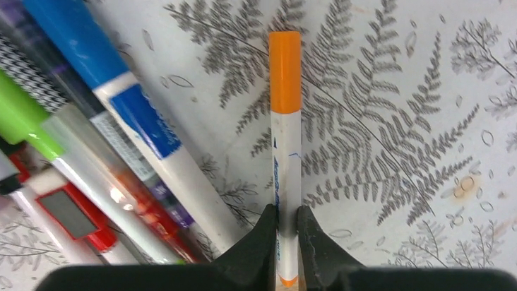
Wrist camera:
measured fingertip distance to the pen near (284, 40) ... 7.7 centimeters
left or right from the jaws to the blue cap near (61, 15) ... Left
fingers to the blue cap forward along the approach axis ... 1.6 centimeters
